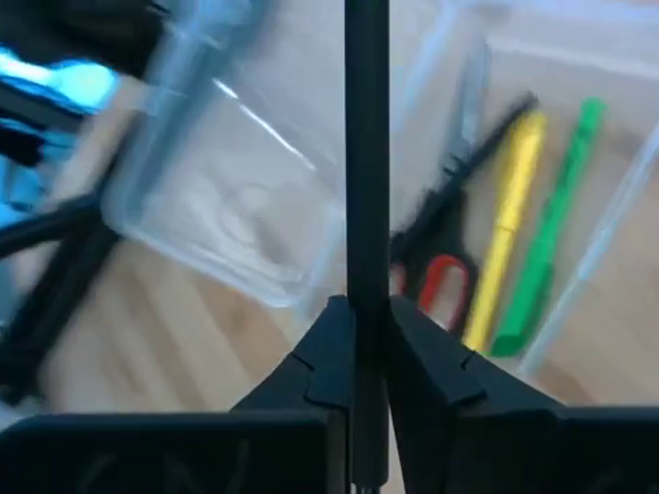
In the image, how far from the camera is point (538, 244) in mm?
220

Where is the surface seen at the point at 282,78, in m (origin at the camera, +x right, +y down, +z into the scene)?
(-0.038, -0.136, 0.361)

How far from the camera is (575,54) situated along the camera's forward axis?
234 mm

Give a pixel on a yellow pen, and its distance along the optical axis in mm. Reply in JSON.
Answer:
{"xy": [512, 206], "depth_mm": 227}

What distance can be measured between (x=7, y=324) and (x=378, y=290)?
55.2 centimetres

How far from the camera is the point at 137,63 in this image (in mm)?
365

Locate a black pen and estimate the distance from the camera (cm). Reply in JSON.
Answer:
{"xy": [464, 170], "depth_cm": 24.7}

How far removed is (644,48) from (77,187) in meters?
0.55

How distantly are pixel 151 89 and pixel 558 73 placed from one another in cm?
33.1

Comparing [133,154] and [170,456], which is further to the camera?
[133,154]

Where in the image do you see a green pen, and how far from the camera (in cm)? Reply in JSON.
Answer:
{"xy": [551, 227], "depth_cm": 21.9}

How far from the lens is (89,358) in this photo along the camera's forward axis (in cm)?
44.2

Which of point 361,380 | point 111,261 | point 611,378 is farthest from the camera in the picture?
point 111,261

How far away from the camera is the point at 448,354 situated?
7.4cm

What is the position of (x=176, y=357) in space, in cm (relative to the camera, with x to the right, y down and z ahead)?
(-12.6, 9.1, 36.9)

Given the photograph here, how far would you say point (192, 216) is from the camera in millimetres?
393

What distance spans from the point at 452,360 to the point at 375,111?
2.05 inches

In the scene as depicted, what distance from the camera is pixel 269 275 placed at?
328 millimetres

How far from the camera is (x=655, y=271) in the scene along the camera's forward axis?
19.6cm

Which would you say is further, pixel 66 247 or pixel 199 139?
pixel 66 247
